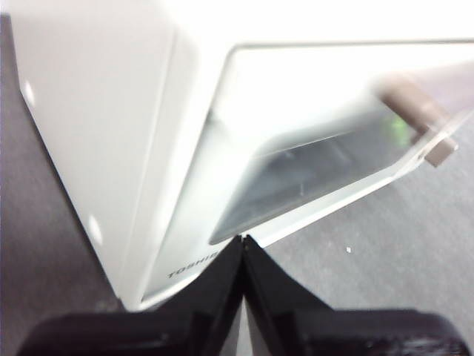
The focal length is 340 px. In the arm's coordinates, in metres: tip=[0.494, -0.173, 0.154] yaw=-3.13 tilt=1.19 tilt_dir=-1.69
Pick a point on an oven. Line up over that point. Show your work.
Oven: pixel (96, 111)
Where the gripper would land: below the image
Offset right in the image: about -0.066 m
Offset up in the image: about 0.049 m
Image right, in the arm's axes = (cos(yaw), sin(yaw)) = (cos(-3.13), sin(-3.13)) = (-1.000, -0.012)
Image up, in the arm's axes = (-sin(yaw), cos(yaw)) = (0.012, -1.000)
Move = offset right * image right + offset up * image up = -0.066 * (-1.000, -0.012) + 0.049 * (0.012, -1.000) = (0.067, -0.048) m
Goal = tip + move = (0.494, -0.173) + (0.067, -0.048) = (0.561, -0.221) m
Distance to move = sqrt(0.067^2 + (-0.048)^2) = 0.082 m
Lined up already (within 0.02 m)? 0.082 >= 0.02, so no
